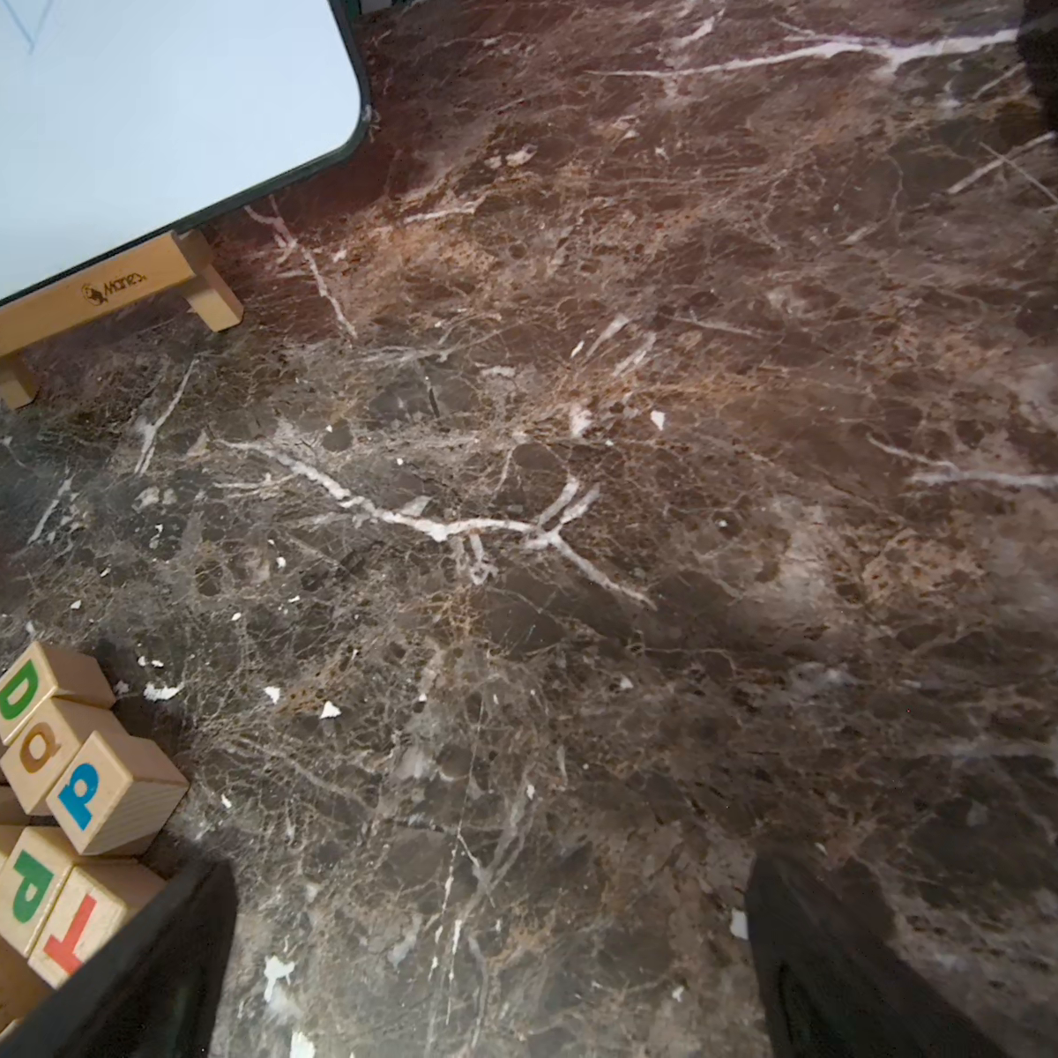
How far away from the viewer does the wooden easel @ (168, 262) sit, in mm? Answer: 290
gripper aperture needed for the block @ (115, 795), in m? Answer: 0.039
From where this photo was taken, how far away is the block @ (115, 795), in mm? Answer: 209
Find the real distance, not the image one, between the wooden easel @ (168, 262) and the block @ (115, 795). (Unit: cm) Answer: 22.7
